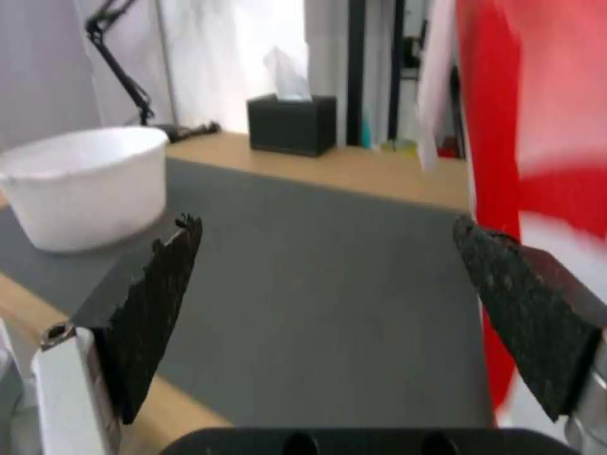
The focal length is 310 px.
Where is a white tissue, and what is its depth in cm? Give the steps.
Position in the image: (285, 60)
Endpoints: (270, 73), (307, 70)
Size in the image = sqrt((307 - 270)^2 + (73 - 70)^2) = 37 px
Real size: about 9.1 cm
Distance = focal length * real size / size in the image = 310 * 9.1 / 37 = 76.2 cm
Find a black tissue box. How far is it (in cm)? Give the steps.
Position in the image: (288, 127)
Endpoints: (248, 124), (336, 126)
Size in the image = sqrt((336 - 248)^2 + (126 - 124)^2) = 88 px
Real size: about 22.7 cm
Distance = focal length * real size / size in the image = 310 * 22.7 / 88 = 80.0 cm
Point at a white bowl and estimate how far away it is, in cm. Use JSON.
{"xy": [81, 190], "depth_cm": 39.8}
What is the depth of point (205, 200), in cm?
54.9
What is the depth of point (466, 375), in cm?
25.5
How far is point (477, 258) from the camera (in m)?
0.110
